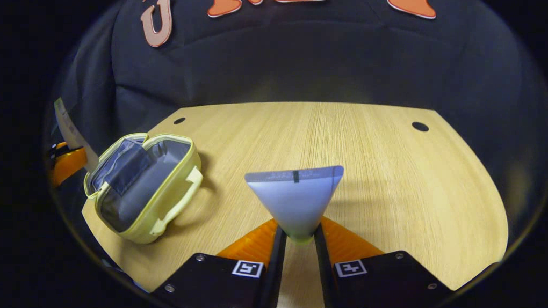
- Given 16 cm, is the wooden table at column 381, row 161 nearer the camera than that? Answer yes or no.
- No.
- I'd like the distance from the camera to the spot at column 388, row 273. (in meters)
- I'd say 0.050 m.
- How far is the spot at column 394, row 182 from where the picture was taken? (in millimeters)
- Looks like 260 mm.
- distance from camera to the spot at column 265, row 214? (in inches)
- That's 10.1 in.
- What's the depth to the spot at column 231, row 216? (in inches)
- I'd say 10.2 in.
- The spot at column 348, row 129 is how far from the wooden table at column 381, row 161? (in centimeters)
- roughly 13.7 cm
